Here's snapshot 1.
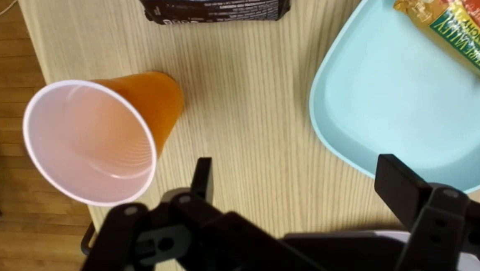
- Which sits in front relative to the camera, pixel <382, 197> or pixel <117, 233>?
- pixel <117, 233>
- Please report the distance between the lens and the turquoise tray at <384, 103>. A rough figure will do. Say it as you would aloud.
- two hundred eighty-one millimetres
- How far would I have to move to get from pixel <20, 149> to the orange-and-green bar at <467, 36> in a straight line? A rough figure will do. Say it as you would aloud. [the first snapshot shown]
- one thousand six hundred thirty-eight millimetres
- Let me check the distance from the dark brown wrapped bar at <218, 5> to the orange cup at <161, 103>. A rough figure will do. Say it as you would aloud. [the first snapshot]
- eighty-eight millimetres
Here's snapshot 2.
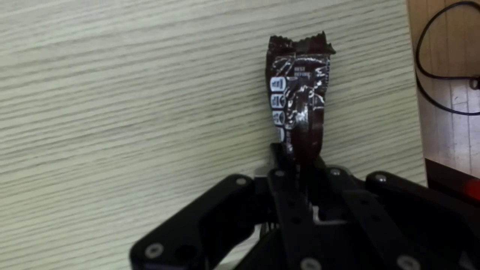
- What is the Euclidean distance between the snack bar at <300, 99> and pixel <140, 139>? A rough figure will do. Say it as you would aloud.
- ninety-eight millimetres
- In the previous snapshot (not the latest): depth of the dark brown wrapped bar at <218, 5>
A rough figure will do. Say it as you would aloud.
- two hundred forty millimetres
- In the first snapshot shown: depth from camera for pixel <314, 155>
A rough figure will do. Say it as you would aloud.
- three hundred nine millimetres
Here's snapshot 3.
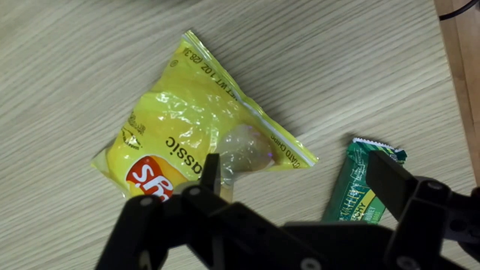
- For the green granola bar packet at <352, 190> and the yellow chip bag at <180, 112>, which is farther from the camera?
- the green granola bar packet
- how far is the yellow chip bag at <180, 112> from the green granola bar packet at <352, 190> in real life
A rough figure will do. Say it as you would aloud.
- one hundred fifty-eight millimetres
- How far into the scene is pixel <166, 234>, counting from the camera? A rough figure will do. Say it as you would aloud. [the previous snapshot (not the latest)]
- ninety-one millimetres
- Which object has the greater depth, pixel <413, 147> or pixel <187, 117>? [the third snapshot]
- pixel <413, 147>
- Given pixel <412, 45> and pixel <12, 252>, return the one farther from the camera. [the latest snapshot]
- pixel <12, 252>
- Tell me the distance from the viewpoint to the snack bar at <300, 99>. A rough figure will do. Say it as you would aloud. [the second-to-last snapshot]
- one hundred forty-one millimetres
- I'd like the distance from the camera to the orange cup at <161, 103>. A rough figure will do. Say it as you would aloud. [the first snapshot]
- two hundred forty-two millimetres
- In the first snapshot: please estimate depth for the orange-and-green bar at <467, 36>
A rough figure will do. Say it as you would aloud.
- two hundred thirty-four millimetres
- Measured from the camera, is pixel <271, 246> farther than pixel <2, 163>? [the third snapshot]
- no
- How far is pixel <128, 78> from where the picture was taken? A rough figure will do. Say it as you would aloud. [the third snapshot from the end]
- two hundred thirty-five millimetres
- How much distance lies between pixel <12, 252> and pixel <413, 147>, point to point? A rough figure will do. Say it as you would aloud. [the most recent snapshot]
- three hundred ninety-eight millimetres
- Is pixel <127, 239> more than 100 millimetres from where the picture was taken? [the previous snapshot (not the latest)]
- yes
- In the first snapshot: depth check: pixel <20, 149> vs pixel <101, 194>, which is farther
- pixel <20, 149>
